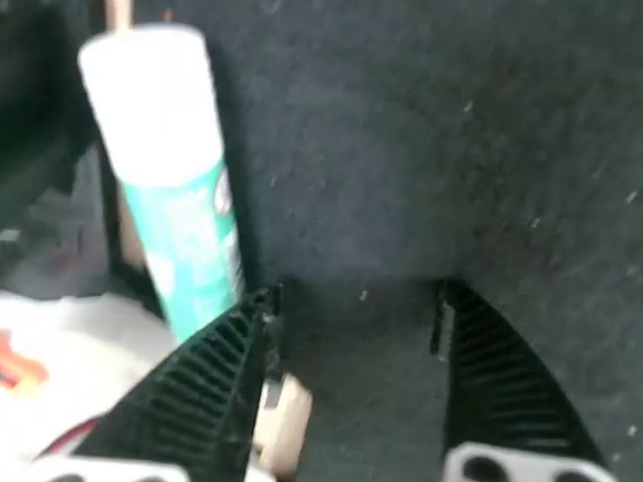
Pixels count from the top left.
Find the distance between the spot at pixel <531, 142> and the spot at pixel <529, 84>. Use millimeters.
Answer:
My estimate is 11 mm.
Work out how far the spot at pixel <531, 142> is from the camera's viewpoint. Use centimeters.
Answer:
Roughly 9.6 cm from the viewpoint.
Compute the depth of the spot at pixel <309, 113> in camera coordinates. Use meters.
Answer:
About 0.100 m from the camera.
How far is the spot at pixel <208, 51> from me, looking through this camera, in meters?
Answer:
The depth is 0.095 m.
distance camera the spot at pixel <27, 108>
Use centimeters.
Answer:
It's 9.4 cm away.
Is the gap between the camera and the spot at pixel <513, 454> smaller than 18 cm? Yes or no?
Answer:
Yes.
